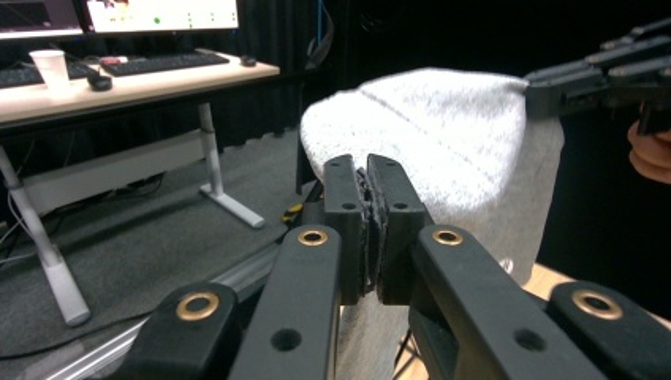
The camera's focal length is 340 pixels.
For pixel (78, 243) versus pixel (95, 307), closer to the camera is pixel (95, 307).
Pixel (242, 48) and pixel (78, 243) are 1.3 m apart.
A straight line from pixel (95, 307) to pixel (41, 241) would be 0.3 m long.
For pixel (568, 176) versus pixel (41, 241), the deeper object is pixel (41, 241).
Comparing how far pixel (83, 220) and pixel (257, 48) are from the camera, the nearer is pixel (83, 220).
The distance from pixel (83, 220) to pixel (257, 48) is 1.3 m.
The photo places pixel (242, 48) at a depth of 2.0 m.
